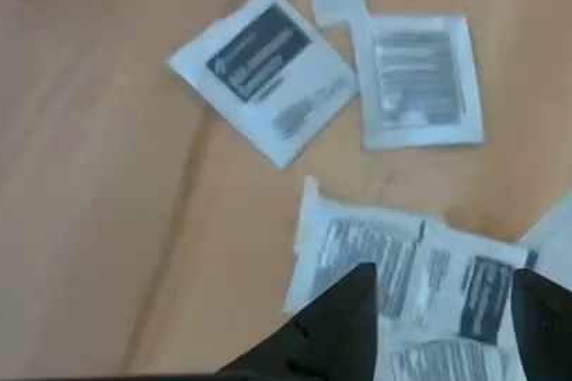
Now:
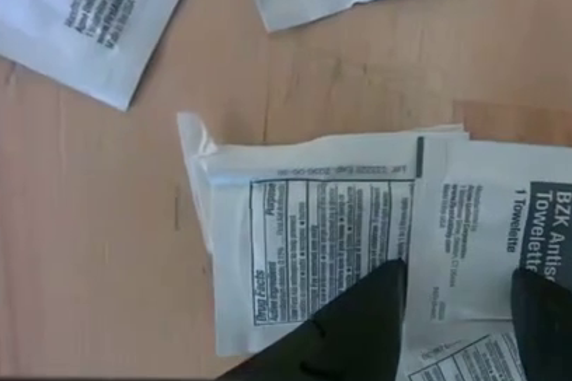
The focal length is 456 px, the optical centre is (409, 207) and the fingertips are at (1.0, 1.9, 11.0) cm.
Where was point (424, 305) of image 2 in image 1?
[411, 316]
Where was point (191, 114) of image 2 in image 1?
[313, 177]
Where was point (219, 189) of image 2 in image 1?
[313, 218]
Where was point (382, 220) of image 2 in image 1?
[394, 258]
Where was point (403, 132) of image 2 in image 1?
[416, 215]
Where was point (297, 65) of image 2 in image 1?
[372, 170]
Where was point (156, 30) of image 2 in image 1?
[309, 136]
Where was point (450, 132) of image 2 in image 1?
[440, 221]
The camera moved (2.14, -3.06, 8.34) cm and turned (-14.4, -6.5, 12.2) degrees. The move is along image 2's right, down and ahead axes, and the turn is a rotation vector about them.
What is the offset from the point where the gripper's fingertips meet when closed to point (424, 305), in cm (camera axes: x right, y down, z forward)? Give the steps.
Match in image 1: (411, 316)
Lens distortion: small
Corrected for the turn = (411, 316) rotated by (14.4, 6.5, -12.2) degrees = (473, 192)
Parallax in y = 192 - 305 = -113 px
Pixels from centre = 192 - 207 = -15 px
Depth = (focal length × move down - pixels from centre × move ahead) / parallax = (456 × (-3.06) - (-15) × 8.34) / (-113) = (-1395.36 - (-125.1)) / (-113) = -1270.26 / (-113) = 11.2 cm
Right of the camera = (x - centre x) × depth / focal length = (424 - 409) × 11.2 / 456 = 0.4 cm
Down from the camera = (y - centre y) × depth / focal length = (305 - 207) × 11.2 / 456 = 2.4 cm
From the fingertips = (right, down, depth) - fingertips = (0.4, 2.4, 11.2) - (1.0, 1.9, 11.0) = (-0.6, 0.5, 0.2) cm
Would closing now pinch that exact spot? yes
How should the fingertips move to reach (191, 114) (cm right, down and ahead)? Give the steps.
Match in image 1: (313, 177)
Lens distortion: small
Corrected for the turn = (313, 177) rotated by (14.4, 6.5, -12.2) degrees = (346, 76)
Parallax in x = 346 - 191 = 155 px
Pixels from centre = 346 - 409 = -63 px
Depth = (focal length × move right - pixels from centre × move ahead) / parallax = (456 × 2.14 - (-63) × 8.34) / 155 = (975.84 - (-525.42)) / 155 = 1501.26 / 155 = 9.7 cm
Right of the camera = (x - centre x) × depth / focal length = (191 - 409) × 9.7 / 456 = -4.6 cm
Down from the camera = (y - centre y) × depth / focal length = (114 - 207) × 9.7 / 456 = -2.0 cm
From the fingertips = (right, down, depth) - fingertips = (-4.6, -2.0, 9.7) - (1.0, 1.9, 11.0) = (-5.6, -3.9, -1.3) cm
Would closing now pinch that exact spot? no
